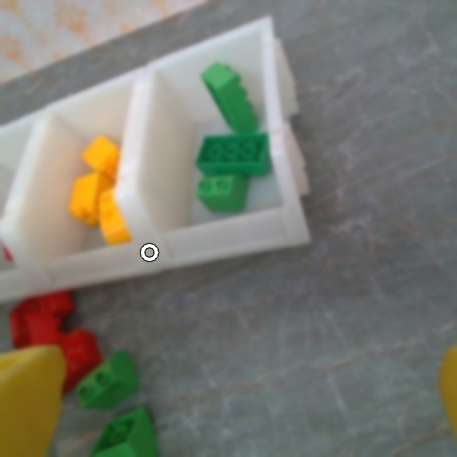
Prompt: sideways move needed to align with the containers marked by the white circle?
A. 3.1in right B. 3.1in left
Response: B

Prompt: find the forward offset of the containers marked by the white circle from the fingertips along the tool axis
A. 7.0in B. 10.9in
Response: A

